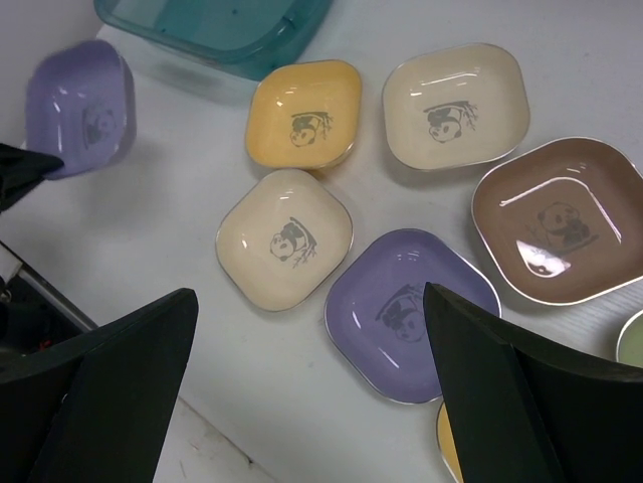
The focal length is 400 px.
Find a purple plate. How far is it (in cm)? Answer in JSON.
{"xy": [376, 326], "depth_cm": 40.4}
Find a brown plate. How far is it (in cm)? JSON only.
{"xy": [557, 211], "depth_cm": 38.2}
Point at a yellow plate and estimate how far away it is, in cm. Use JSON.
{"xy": [304, 111], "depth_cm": 50.7}
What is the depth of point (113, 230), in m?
0.55
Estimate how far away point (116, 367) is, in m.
0.09
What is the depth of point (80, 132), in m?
0.44
